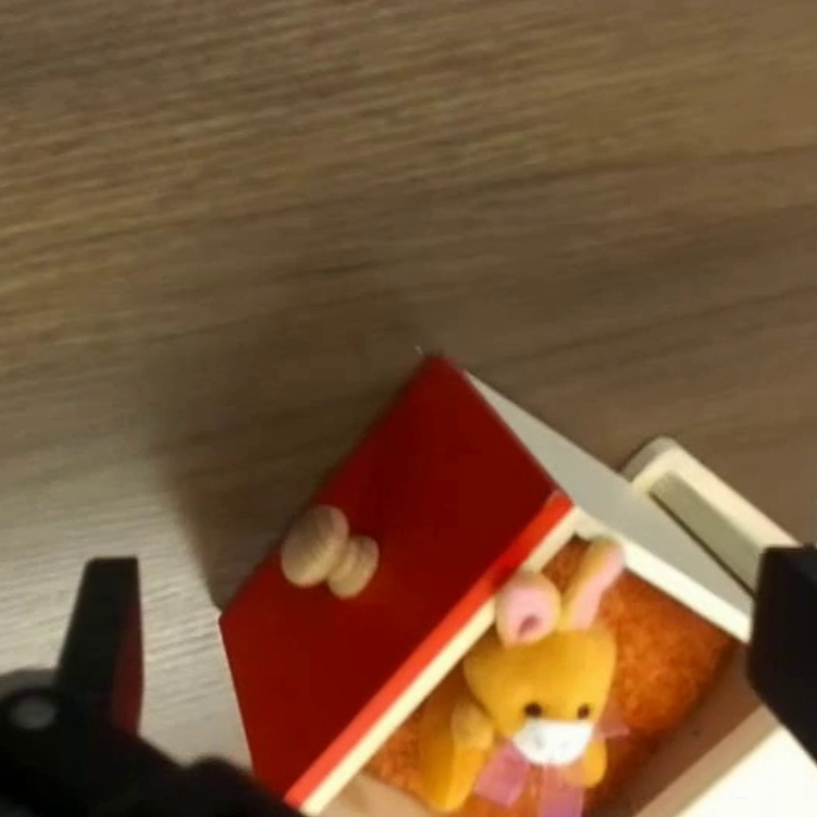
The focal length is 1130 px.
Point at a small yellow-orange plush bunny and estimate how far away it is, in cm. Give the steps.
Position in the image: (524, 695)
Opposite edges: (456, 669), (610, 682)
Size in the image = √((610 − 456)² + (682 − 669)²) = 155 px
True size ≈ 3.8 cm
Distance = focal length × true size / size in the image = 1130 × 3.8 / 155 = 27.7 cm
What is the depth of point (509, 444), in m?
0.294
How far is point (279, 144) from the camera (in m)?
0.311
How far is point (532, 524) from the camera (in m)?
0.270
